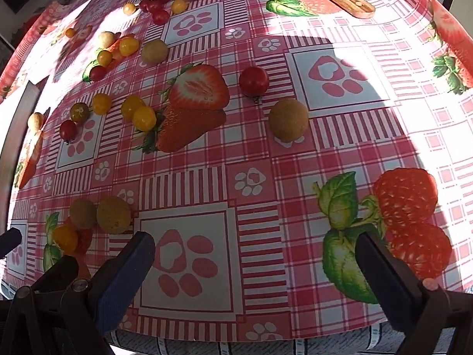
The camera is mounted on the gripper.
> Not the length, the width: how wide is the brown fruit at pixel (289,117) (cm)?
2.4
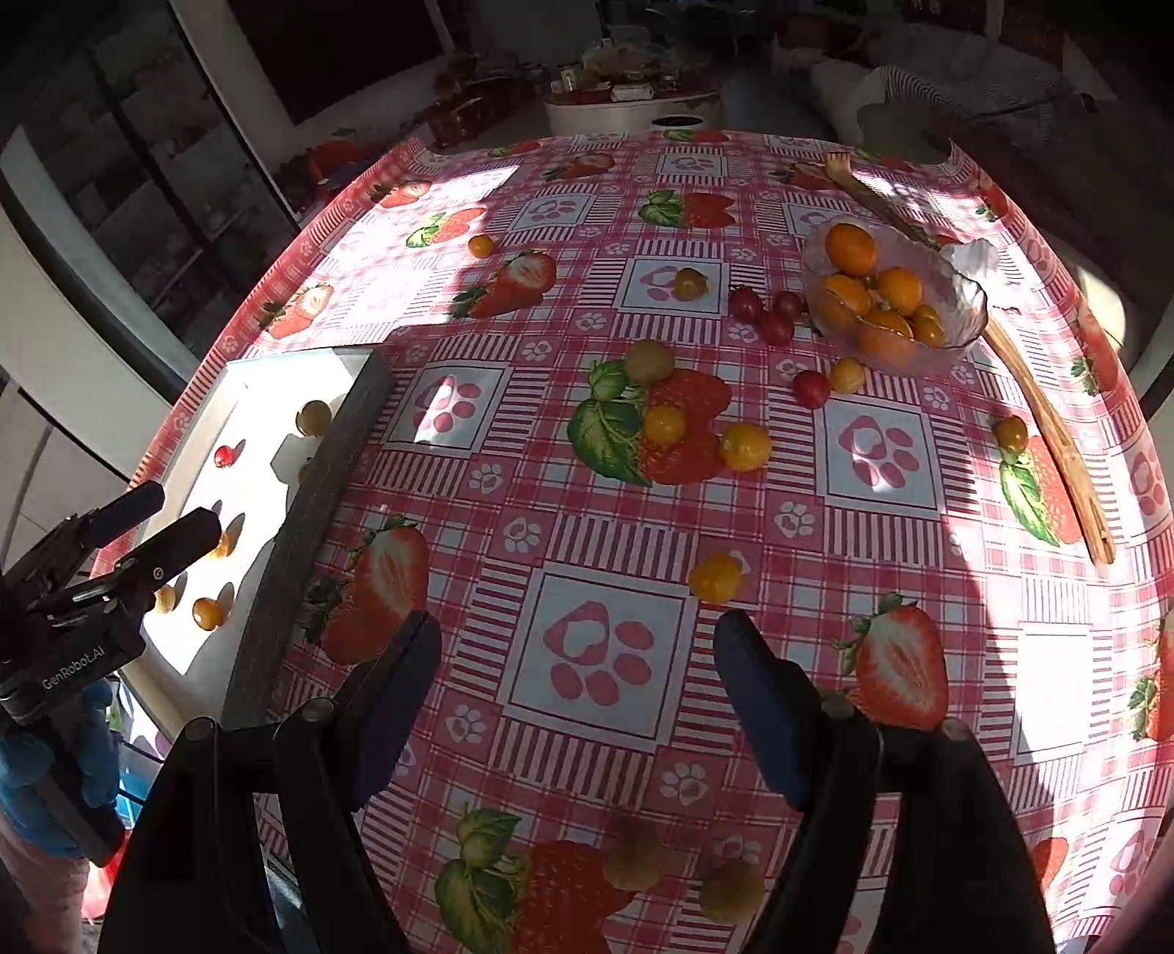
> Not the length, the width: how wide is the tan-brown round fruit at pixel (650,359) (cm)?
2.6
